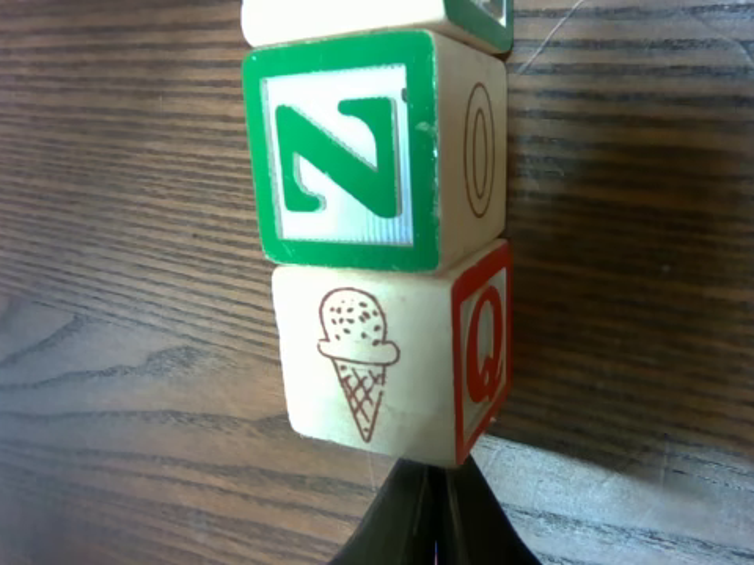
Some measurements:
A gripper closing on the ice-cream block near (395, 338) needs an opening of about 39 millimeters.
By my estimate, the pale block near (377, 107) is 62 millimeters from the camera.
From the viewpoint of this photo, the ice-cream block near (395, 338) is 71 millimeters away.
